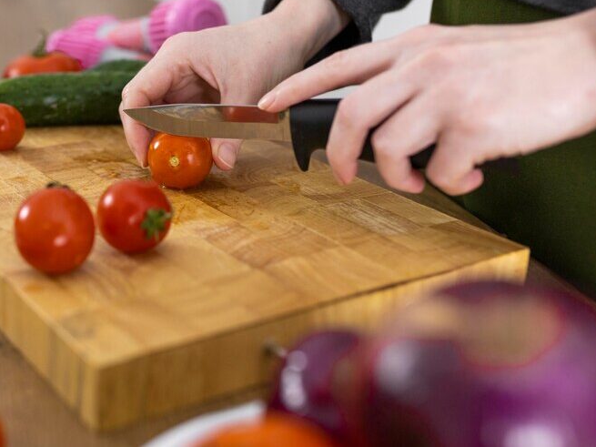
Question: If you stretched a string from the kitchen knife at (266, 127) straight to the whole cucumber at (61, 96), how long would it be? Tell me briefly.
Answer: Around 23.1 centimetres, point to point.

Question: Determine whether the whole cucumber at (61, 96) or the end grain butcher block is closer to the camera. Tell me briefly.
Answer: The end grain butcher block is nearer the lens.

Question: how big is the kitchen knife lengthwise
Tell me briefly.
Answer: Looks like 23.3 centimetres.

